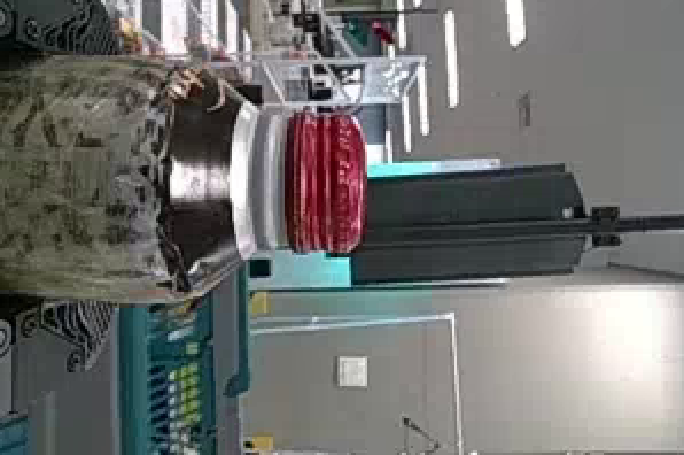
1. Give the true size of the red cap along its longest axis.
A: 0.08 m
B: 0.01 m
C: 0.02 m
D: 0.04 m
D
2. How far should the jaws open to grab the red cap?
A: 0.01 m
B: 0.02 m
B
